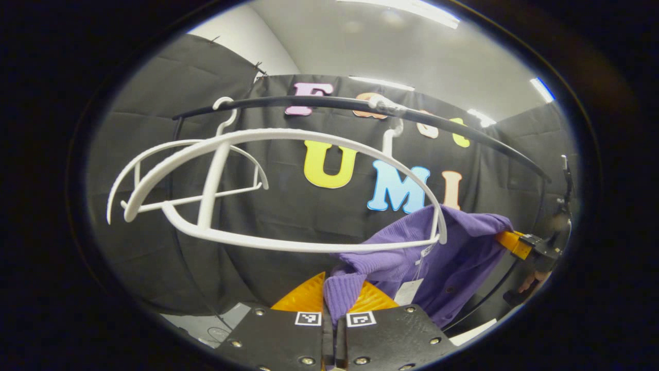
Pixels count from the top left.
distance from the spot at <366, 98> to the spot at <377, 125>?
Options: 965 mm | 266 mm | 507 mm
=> 266 mm
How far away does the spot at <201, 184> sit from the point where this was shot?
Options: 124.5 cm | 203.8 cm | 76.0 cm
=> 76.0 cm
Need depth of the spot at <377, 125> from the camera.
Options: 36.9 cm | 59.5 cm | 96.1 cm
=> 96.1 cm
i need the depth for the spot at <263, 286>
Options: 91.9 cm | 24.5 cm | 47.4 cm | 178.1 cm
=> 91.9 cm
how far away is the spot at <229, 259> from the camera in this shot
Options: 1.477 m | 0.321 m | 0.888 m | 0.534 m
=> 0.888 m
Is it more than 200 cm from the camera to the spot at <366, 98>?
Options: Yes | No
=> No
